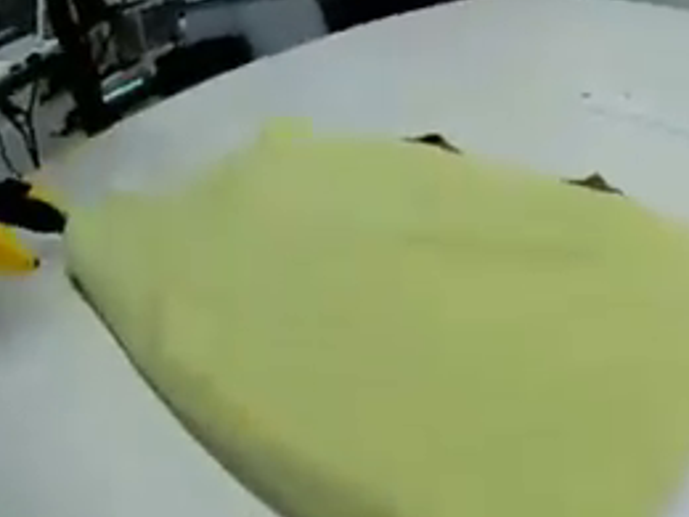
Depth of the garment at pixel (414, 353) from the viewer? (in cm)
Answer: Approximately 20.0 centimeters.
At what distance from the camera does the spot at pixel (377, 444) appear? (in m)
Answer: Approximately 0.171 meters.
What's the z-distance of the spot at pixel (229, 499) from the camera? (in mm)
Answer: Approximately 167 millimeters.
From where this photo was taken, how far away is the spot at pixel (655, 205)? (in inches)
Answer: Approximately 10.3 inches.
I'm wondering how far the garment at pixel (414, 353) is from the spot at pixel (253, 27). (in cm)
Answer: Approximately 247.5 centimeters.
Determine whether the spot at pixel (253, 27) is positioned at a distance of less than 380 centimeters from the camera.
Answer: Yep.
